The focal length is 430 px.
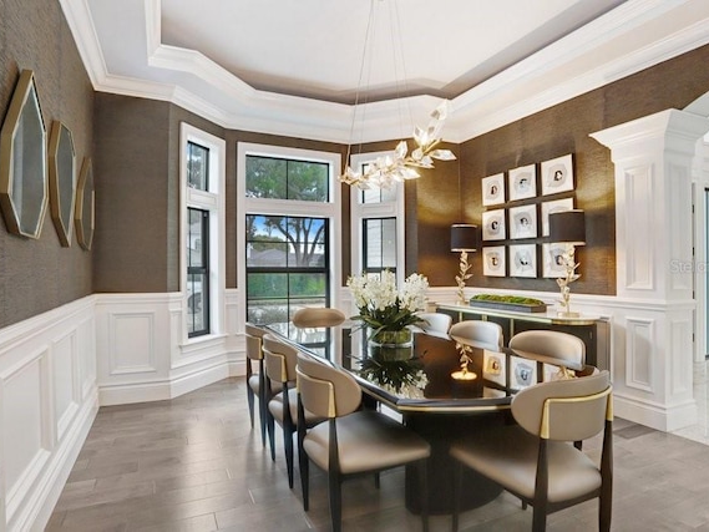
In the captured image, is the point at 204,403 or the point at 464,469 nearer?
the point at 464,469

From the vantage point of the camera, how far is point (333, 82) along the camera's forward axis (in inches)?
195

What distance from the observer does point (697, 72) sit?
337 centimetres

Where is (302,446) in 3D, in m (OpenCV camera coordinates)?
(-0.28, 0.95, 2.24)

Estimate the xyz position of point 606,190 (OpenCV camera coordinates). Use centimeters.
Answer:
(233, -70, 400)

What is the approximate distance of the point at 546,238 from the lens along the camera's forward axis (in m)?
4.59

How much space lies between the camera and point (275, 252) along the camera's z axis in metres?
5.63

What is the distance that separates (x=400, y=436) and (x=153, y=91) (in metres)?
4.05

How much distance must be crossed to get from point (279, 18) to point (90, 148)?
6.90 feet

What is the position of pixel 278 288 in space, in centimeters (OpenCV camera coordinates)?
(-102, 30, 565)

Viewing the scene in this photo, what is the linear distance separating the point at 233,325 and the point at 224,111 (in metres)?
2.57

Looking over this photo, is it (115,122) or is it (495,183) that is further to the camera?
(495,183)

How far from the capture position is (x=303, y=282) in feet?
19.0

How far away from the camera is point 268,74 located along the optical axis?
4.74 metres

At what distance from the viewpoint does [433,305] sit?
5.55m

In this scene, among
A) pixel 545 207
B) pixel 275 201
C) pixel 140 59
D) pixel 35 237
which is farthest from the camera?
pixel 275 201

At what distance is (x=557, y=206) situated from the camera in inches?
174

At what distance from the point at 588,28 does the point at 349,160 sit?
10.1 ft

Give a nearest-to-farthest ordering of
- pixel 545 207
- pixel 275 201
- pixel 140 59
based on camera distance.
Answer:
pixel 140 59 → pixel 545 207 → pixel 275 201

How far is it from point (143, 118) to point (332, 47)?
2.02 metres

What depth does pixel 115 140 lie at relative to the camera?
4.12 m

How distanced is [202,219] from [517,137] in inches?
151

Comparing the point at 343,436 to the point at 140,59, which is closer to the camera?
the point at 343,436
